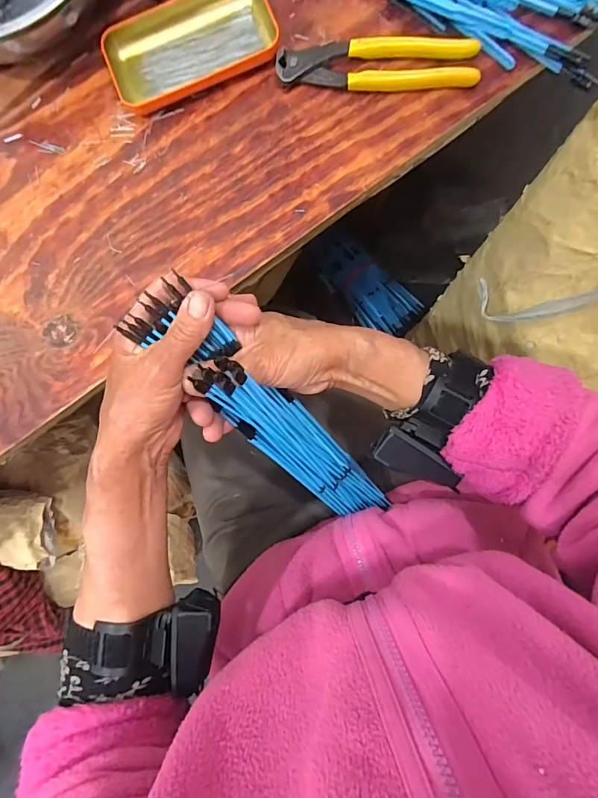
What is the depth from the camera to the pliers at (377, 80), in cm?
36.3
